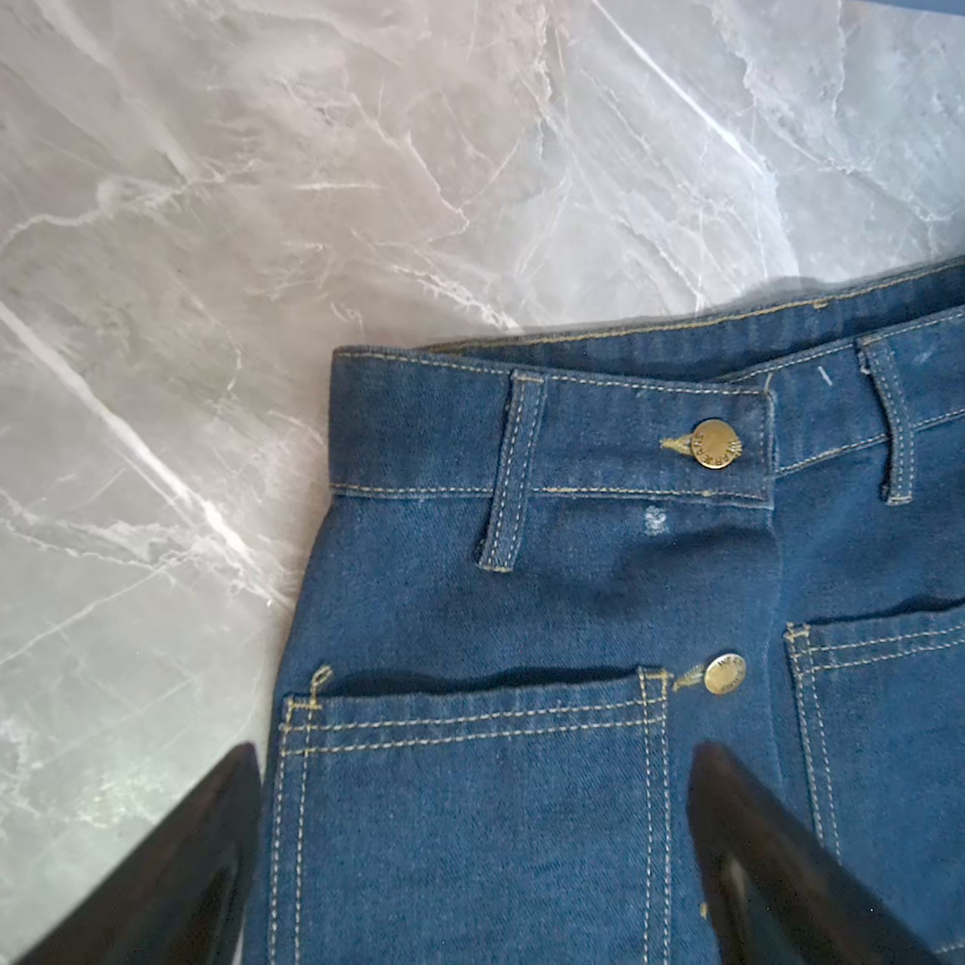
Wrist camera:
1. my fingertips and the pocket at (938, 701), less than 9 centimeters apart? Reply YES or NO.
NO
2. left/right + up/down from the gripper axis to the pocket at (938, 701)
right by 18.7 centimeters, down by 9.4 centimeters
